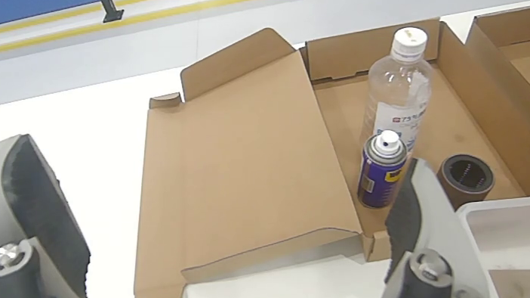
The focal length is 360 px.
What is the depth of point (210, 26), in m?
2.24
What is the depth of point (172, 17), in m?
2.39
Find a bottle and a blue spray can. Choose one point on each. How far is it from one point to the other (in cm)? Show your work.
Bottle: at (399, 79), depth ≈ 36.8 cm
Blue spray can: at (383, 162), depth ≈ 37.0 cm
Difference across the image ≈ 8.7 cm
Depth difference = 37.0 − 36.8 = 0.2 cm
Straight-line distance = √(difference across the image² + depth difference²) = √(8.7² + 0.2²) = 8.7 cm
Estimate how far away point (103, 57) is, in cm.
224.7
